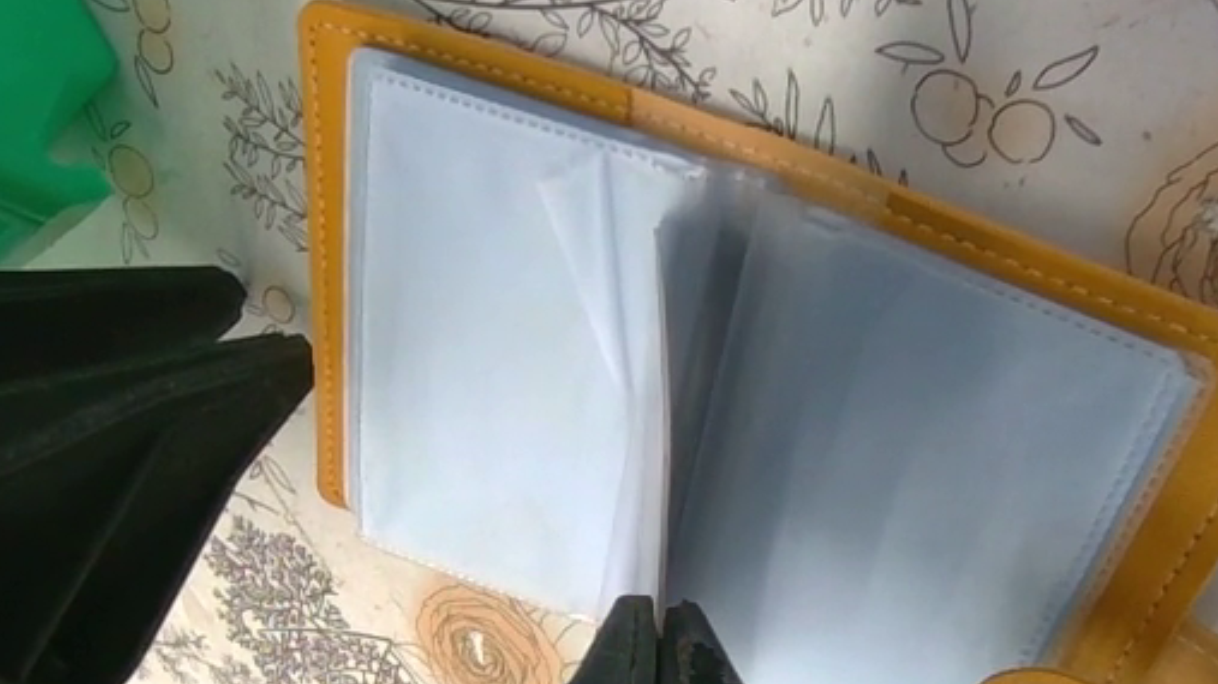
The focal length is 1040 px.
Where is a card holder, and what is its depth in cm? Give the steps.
Location: (719, 382)
Opposite edges: (312, 259), (1186, 610)
Apparent size = √((1186 − 312)² + (610 − 259)²) = 942 px
Physical size ≈ 15.7 cm
Depth = focal length × physical size ÷ apparent size = 1040 × 15.7 ÷ 942 = 17.3 cm
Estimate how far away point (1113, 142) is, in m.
0.130
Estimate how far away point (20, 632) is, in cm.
16.6
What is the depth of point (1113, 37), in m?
0.124
